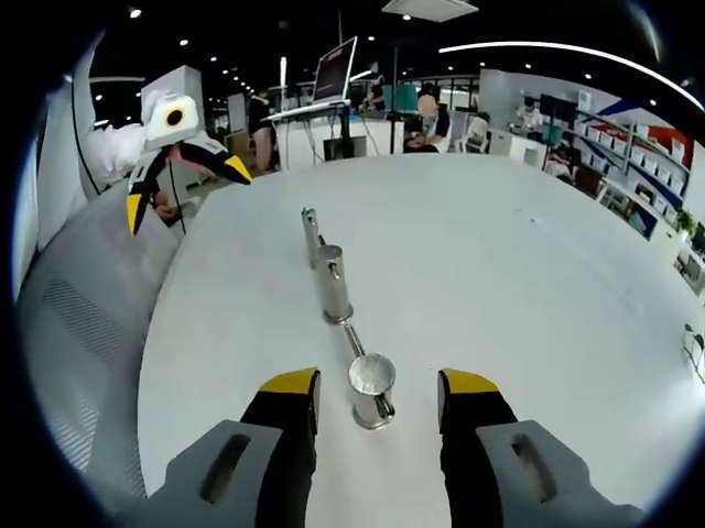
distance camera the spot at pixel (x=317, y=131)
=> That's 166.9 centimetres.
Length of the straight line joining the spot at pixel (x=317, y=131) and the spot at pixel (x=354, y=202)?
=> 170.5 centimetres or so.
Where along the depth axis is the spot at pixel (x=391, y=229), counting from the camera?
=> It's about 30.4 centimetres away.
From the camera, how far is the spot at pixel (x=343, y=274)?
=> Roughly 16.7 centimetres from the viewpoint.
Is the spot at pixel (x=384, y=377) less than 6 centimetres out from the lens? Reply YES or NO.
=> NO
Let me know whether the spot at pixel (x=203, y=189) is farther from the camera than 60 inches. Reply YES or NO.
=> YES
